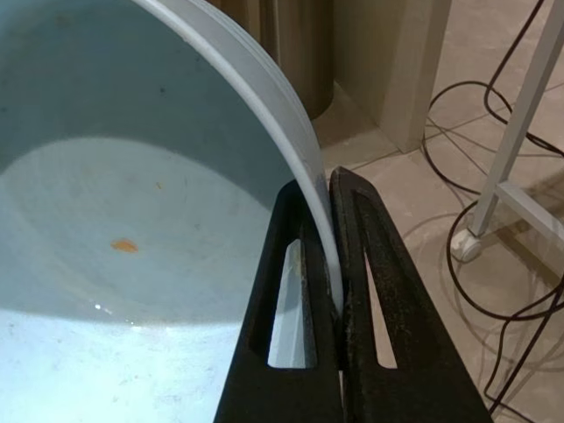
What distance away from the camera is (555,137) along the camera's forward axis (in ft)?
3.554

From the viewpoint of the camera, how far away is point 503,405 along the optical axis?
740mm

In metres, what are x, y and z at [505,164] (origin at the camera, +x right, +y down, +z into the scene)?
(0.303, -0.064, 0.762)

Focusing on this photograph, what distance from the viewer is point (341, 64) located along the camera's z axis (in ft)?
3.722

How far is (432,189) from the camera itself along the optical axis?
100.5 centimetres

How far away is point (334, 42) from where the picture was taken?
112.6cm

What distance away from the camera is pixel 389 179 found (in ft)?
3.368

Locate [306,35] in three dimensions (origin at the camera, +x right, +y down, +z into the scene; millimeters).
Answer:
(42, -307, 984)

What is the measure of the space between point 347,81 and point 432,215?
34.5cm

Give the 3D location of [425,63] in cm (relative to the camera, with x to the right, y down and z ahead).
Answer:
(23.5, -24.3, 92.6)

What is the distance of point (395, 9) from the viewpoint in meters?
0.917

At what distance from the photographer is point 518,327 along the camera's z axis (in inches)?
32.65

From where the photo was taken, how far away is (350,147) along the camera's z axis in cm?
107.5

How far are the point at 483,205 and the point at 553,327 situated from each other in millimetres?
209
